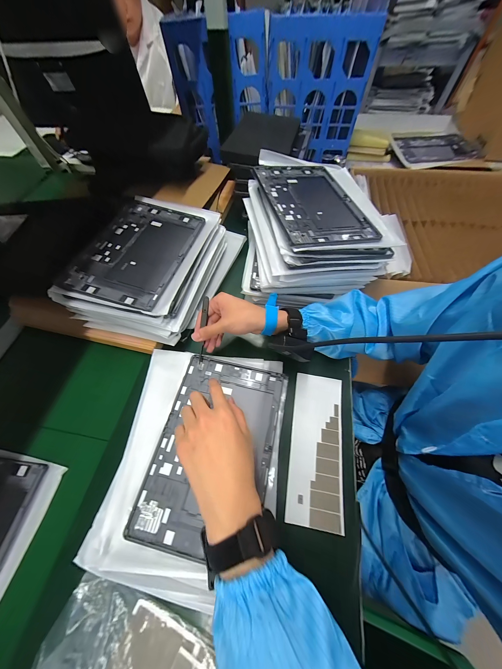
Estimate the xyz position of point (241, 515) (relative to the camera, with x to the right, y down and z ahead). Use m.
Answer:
(-0.009, 0.161, 0.192)

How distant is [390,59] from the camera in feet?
3.605

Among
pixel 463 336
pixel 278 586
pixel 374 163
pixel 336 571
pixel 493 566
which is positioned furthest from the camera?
pixel 374 163

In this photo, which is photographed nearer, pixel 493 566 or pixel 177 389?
pixel 493 566

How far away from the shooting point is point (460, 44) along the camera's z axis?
1.088 meters

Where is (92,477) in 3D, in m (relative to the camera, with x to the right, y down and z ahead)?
(-0.241, 0.217, 0.329)

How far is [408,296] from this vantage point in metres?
0.345

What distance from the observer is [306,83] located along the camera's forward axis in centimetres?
57.4

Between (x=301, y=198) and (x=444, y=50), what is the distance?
5.158 feet

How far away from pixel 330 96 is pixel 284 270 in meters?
0.598

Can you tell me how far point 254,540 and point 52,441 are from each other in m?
0.372

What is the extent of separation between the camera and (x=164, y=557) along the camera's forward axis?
0.856 feet

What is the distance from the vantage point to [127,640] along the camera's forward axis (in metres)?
0.245

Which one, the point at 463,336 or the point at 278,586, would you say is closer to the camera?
the point at 463,336

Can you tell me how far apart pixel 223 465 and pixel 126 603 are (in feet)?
0.778

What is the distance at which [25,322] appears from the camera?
459mm

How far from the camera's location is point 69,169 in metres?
0.860

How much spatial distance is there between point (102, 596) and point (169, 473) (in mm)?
148

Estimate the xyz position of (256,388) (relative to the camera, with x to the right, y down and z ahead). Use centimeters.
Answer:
(0.9, 9.2, 36.6)

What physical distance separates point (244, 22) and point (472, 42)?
1545 mm

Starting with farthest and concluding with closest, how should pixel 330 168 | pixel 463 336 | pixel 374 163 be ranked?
pixel 374 163 → pixel 330 168 → pixel 463 336

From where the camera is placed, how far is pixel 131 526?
27.6 cm

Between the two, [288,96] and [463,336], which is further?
[288,96]
